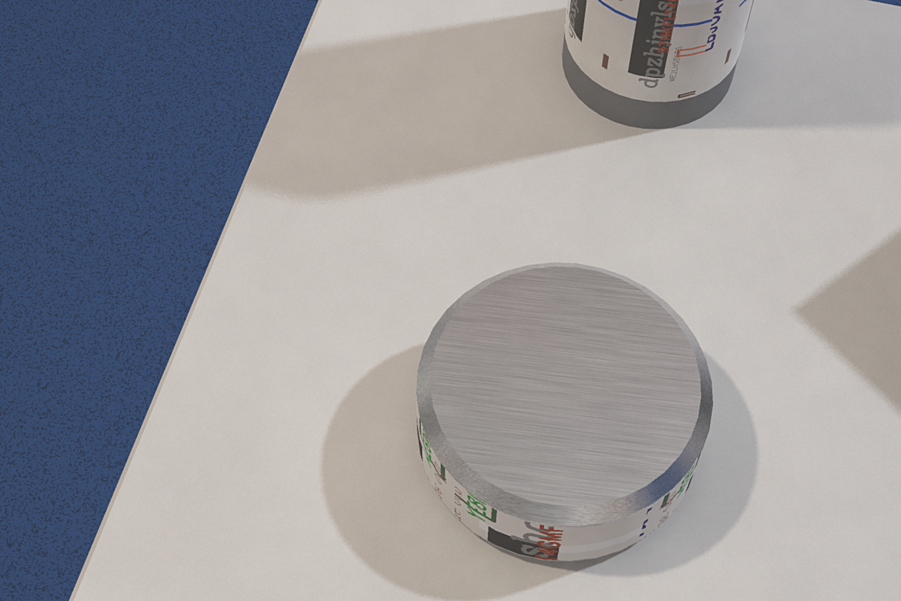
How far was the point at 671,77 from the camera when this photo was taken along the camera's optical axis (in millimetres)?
472

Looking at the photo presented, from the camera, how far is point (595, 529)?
0.390 metres

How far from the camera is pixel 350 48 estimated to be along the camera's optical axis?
0.514 m

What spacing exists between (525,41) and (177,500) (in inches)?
8.27

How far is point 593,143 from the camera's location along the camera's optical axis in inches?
19.37

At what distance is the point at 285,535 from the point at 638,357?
0.379 feet

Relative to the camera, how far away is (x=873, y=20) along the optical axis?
522 millimetres

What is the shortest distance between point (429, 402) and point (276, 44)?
1.289 m

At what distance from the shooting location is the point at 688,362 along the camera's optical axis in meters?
0.408

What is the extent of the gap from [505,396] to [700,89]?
145 millimetres

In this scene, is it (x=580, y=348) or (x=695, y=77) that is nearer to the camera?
(x=580, y=348)

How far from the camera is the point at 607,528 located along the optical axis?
1.283ft

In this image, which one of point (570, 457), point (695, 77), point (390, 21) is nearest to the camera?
point (570, 457)

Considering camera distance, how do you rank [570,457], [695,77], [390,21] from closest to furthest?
[570,457] → [695,77] → [390,21]

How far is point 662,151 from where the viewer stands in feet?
1.609

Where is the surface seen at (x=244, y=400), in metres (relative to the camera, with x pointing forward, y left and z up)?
(0.440, 0.064, -0.031)

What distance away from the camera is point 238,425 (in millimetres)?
436

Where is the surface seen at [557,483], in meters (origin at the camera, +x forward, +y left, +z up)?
(0.388, -0.029, -0.050)

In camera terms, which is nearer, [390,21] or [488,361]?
[488,361]

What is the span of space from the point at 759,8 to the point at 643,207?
10.2 centimetres

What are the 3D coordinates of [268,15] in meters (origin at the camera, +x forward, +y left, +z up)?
(1.658, 0.212, 0.333)

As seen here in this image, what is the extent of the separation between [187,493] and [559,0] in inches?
9.07
